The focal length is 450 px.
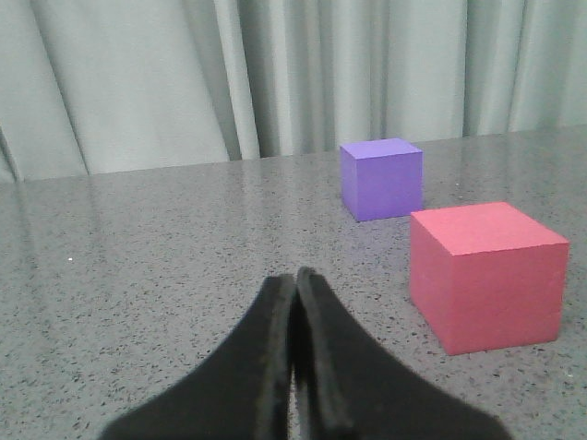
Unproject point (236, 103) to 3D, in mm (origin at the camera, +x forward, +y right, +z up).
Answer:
(631, -80, 164)

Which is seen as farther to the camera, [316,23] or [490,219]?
[316,23]

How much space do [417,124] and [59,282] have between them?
52.1 cm

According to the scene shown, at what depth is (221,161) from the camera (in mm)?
653

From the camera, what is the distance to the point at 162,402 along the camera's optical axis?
0.064 metres

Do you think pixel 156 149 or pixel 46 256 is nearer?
pixel 46 256

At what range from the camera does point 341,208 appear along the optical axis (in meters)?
0.449

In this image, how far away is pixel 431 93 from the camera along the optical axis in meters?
0.651

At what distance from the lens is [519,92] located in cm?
66.4

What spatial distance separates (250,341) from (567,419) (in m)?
0.184

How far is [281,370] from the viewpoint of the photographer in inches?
3.18

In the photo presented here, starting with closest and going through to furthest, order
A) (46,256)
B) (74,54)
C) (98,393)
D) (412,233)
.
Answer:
1. (98,393)
2. (412,233)
3. (46,256)
4. (74,54)

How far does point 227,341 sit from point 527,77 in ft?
2.315

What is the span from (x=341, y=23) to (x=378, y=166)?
0.309 meters

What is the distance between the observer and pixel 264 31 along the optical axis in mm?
620

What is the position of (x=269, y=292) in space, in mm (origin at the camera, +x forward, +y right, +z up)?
(107, -6, -17)

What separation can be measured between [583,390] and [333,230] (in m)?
0.223

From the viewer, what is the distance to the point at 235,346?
3.22 inches

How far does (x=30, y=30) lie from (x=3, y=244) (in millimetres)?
294

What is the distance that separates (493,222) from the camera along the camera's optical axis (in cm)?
25.2

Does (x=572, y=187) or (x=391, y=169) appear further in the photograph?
(x=572, y=187)

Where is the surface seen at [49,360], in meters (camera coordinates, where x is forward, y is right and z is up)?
(0.265, -0.140, -0.080)

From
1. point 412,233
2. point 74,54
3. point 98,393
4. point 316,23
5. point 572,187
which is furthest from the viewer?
point 316,23
